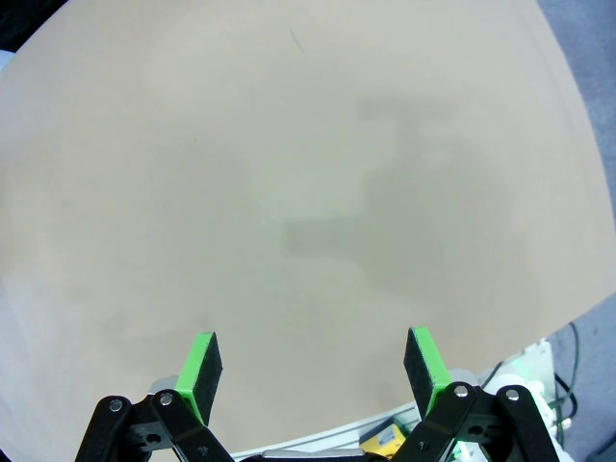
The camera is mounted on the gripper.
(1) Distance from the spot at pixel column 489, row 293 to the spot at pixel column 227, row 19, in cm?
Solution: about 36.4 centimetres
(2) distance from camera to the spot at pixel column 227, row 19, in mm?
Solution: about 277 millimetres
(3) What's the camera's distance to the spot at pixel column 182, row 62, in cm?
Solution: about 28.7 centimetres
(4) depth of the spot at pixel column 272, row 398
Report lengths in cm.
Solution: about 35.2 centimetres
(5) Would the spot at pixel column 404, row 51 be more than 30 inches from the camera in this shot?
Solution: no
